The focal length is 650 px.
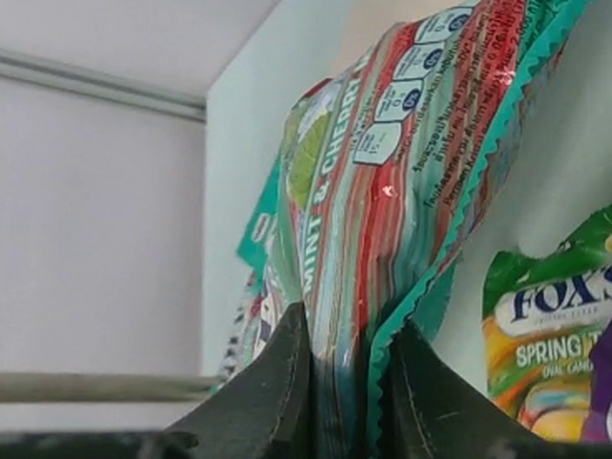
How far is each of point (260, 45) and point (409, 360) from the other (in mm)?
731

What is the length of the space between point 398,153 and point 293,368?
0.040 m

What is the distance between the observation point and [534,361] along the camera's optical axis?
0.327 meters

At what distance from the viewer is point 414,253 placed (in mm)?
104

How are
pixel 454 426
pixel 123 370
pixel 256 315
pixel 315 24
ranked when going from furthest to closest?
pixel 123 370, pixel 315 24, pixel 256 315, pixel 454 426

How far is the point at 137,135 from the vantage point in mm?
931

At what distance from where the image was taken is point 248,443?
0.247 feet

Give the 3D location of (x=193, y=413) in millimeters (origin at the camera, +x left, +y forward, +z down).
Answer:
(15, 88, 25)

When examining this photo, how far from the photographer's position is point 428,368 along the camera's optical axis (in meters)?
0.103

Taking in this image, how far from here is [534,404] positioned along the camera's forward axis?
32.2 cm

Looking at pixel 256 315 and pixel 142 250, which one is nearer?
pixel 256 315

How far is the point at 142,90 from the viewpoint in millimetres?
929

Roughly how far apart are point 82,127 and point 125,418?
0.386 m

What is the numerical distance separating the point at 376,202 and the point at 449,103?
2.1 centimetres

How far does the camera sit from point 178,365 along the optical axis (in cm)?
86.2

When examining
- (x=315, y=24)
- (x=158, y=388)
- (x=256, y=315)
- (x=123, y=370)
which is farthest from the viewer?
(x=123, y=370)

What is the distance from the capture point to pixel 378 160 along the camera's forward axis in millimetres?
113

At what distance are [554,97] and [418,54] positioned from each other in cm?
28.4

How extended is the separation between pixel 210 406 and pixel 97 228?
816 mm

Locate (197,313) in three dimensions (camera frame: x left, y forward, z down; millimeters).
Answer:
(146, 895, 115)

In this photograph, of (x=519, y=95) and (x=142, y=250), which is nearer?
(x=519, y=95)

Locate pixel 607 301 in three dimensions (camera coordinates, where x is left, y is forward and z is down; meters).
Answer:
(-0.142, 0.294, 0.034)

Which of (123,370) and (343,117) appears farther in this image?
(123,370)
